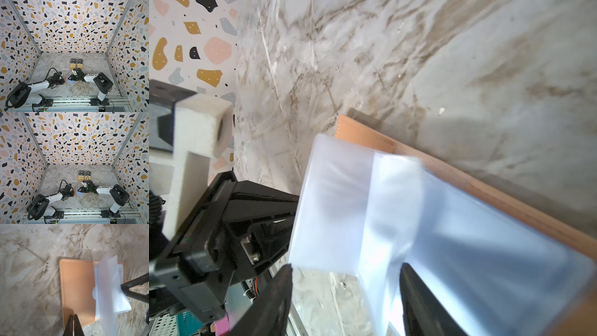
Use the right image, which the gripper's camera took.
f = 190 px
**Question:** Should you shift left or right to be lined up with the sleeves at (371, 209)? Tell me briefly.
**Answer:** The answer is right.

**Question:** If the end effector travels 0.8 centimetres straight along where it's pointed, does it stop short of the sleeves at (371, 209)? (Y/N)
**Answer:** Y.

